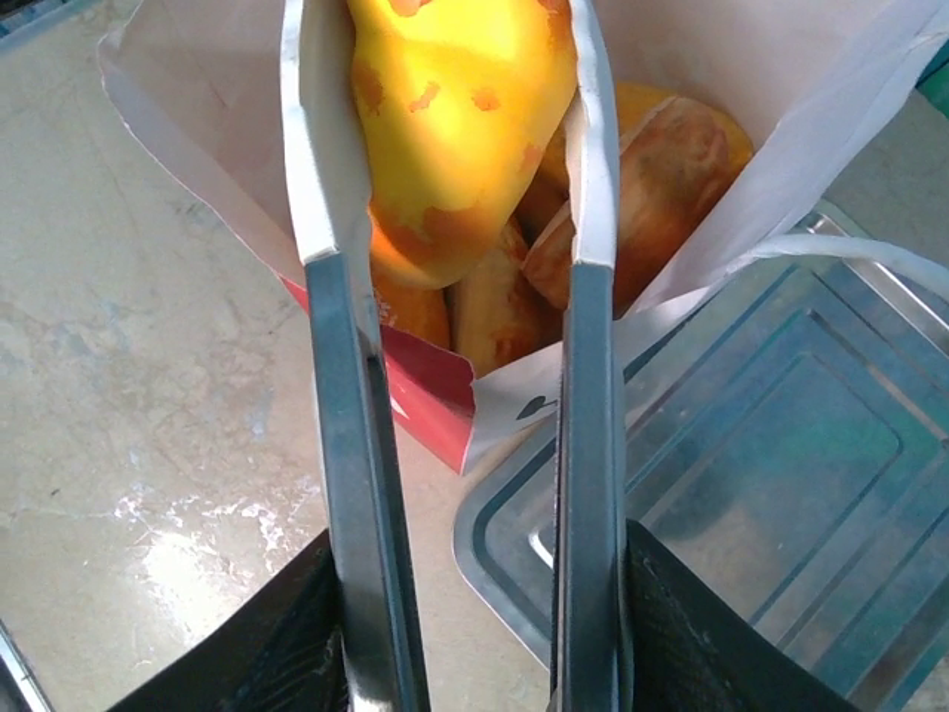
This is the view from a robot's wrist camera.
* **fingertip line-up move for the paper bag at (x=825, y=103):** Right by 8.1 cm, then up by 6.2 cm
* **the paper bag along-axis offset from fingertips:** 8.1 cm
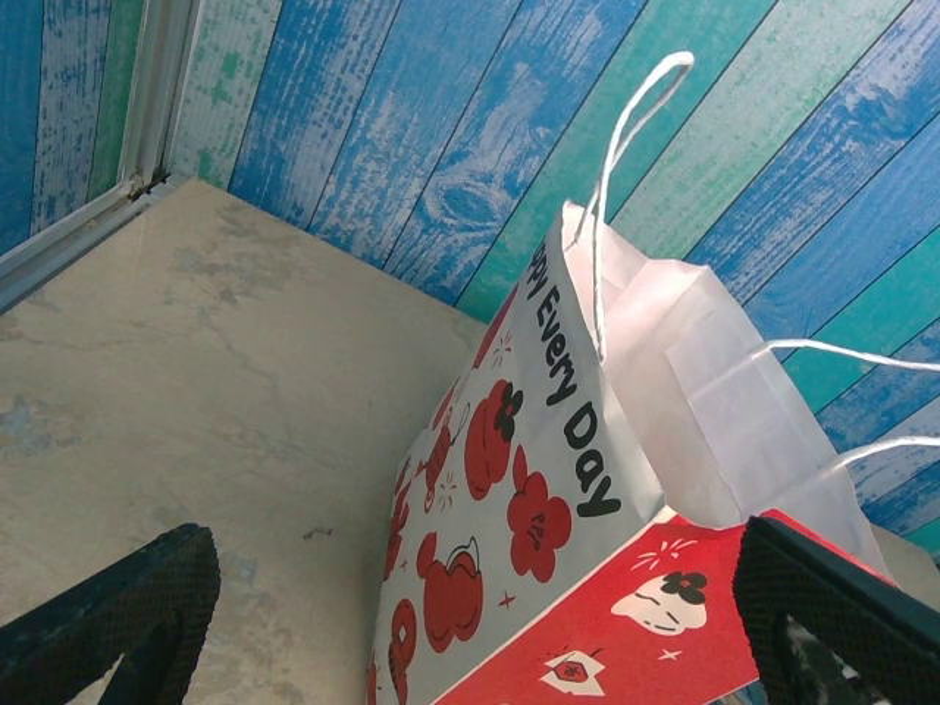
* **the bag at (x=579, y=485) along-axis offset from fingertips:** 8.7 cm
